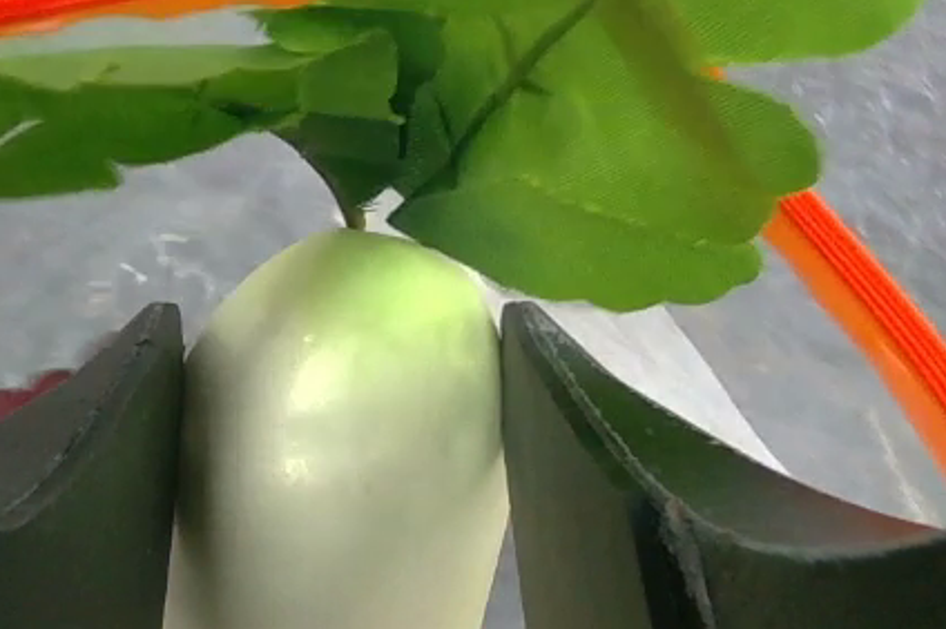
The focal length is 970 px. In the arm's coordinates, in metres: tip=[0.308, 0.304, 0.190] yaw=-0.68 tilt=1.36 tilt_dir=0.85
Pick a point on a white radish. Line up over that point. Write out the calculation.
White radish: at (344, 465)
Where the gripper would land: (346, 321)
Offset right in the picture ≈ -0.003 m
Offset up in the picture ≈ -0.026 m
Picture right, in the arm's axes = (cos(yaw), sin(yaw)) = (cos(-0.68), sin(-0.68)) = (0.778, -0.629)
Picture up, in the arm's axes = (-sin(yaw), cos(yaw)) = (0.629, 0.778)
Move = offset right × picture right + offset up × picture up = -0.003 × (0.778, -0.629) + (-0.026) × (0.629, 0.778) = (-0.019, -0.018) m
Goal = tip + move = (0.308, 0.304) + (-0.019, -0.018) = (0.289, 0.286) m
Length of the move = √((-0.019)² + (-0.018)²) = 0.026 m
Lined up before moving (within 0.02 m)? 0.026 ≥ 0.02, so no
